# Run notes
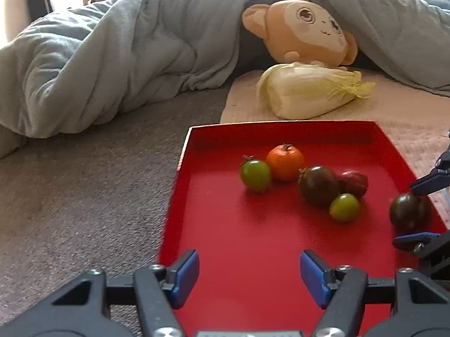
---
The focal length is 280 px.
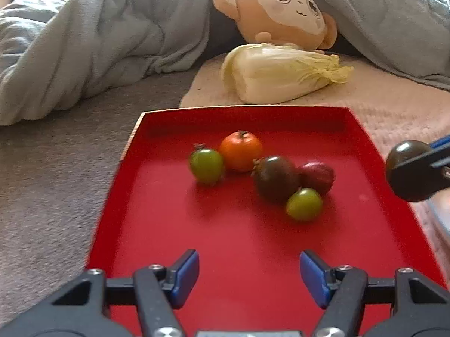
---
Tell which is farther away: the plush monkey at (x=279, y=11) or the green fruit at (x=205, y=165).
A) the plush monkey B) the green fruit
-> A
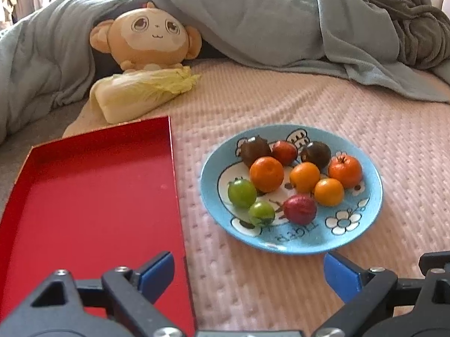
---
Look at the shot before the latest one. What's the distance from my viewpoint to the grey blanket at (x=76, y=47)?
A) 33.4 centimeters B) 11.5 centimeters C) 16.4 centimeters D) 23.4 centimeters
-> A
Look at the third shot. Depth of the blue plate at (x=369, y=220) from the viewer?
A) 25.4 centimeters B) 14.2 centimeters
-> A
